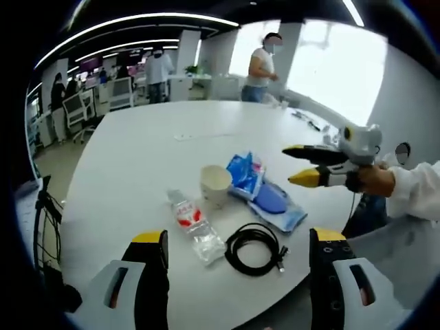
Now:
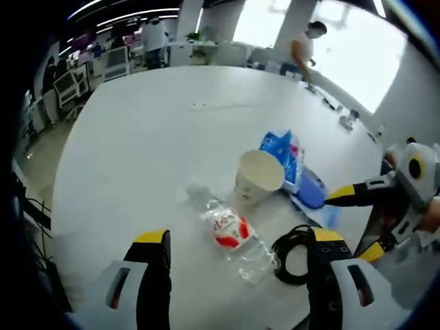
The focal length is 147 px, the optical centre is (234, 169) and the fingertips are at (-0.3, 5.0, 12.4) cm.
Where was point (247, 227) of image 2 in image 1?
[200, 215]
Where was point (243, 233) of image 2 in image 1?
[195, 218]
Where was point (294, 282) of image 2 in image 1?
[250, 274]
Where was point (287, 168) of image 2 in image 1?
[244, 179]
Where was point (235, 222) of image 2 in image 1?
[191, 210]
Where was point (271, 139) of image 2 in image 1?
[238, 160]
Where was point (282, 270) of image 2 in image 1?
[236, 260]
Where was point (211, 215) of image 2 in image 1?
[177, 206]
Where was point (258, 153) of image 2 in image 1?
[214, 167]
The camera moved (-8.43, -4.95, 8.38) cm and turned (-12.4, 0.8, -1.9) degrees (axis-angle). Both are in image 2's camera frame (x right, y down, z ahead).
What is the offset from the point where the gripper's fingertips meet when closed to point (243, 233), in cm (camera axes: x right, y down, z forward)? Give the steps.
Same point in image 1: (195, 218)
Lens distortion: small
Corrected for the turn = (195, 218) rotated by (12.4, -0.8, 1.9) degrees = (194, 183)
Disparity in y = 183 - 233 = -50 px
Pixels from centre = 183 - 169 = 14 px
Depth = (focal length * move down - pixels from centre * move ahead) / disparity = (147 * (-4.95) - 14 * 8.38) / (-50) = (-727.65 - 117.32) / (-50) = -844.97 / (-50) = 16.9 cm
Right of the camera ~ 1.1 cm
Down from the camera ~ 7.9 cm
Offset = (right, down, depth) - fingertips = (1.1, 7.9, 16.9) - (-0.3, 5.0, 12.4) = (1.4, 2.9, 4.5) cm
Would the fingertips close on that exact spot? no
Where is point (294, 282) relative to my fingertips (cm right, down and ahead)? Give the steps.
Same point in image 1: (250, 274)
Lens distortion: too large to triangulate
Estimated depth ~ 17.5 cm
Right of the camera ~ 10.1 cm
Down from the camera ~ 18.9 cm
Offset = (right, down, depth) - fingertips = (10.1, 18.9, 17.5) - (-0.3, 5.0, 12.4) = (10.4, 13.9, 5.1) cm
Would the fingertips close on that exact spot? no
